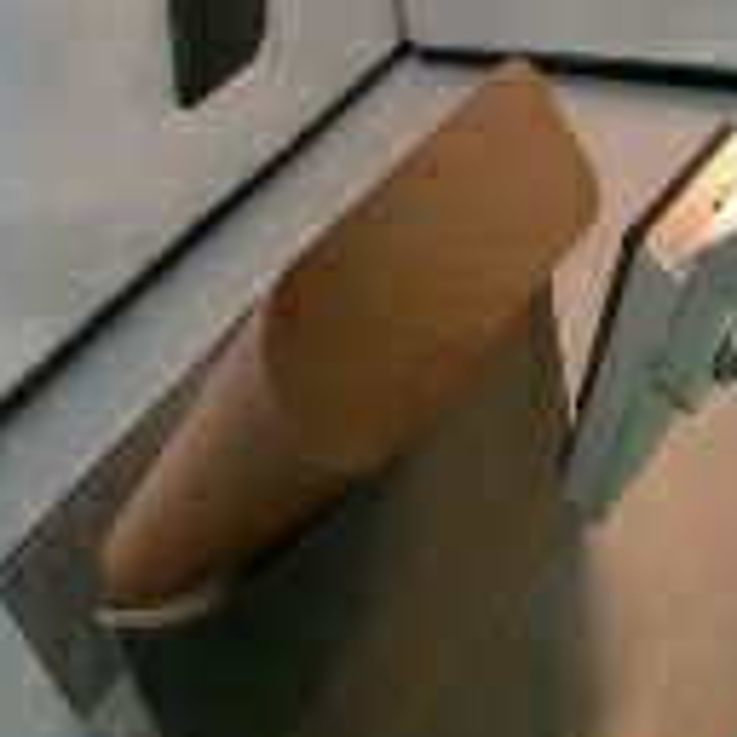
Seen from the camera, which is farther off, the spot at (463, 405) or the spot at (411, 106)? The spot at (411, 106).
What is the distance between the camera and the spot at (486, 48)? About 43.8 cm.
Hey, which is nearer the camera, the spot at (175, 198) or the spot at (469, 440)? The spot at (469, 440).
